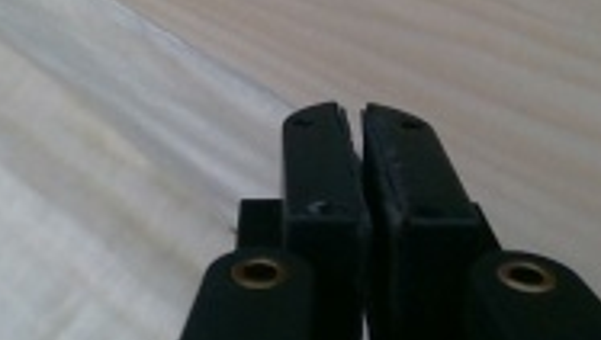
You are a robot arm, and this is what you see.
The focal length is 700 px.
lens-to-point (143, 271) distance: 166 mm.
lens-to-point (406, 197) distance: 79 mm.
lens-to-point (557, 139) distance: 177 mm.
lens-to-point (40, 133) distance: 188 mm.
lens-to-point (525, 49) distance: 192 mm.
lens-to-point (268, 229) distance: 84 mm.
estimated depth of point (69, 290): 164 mm.
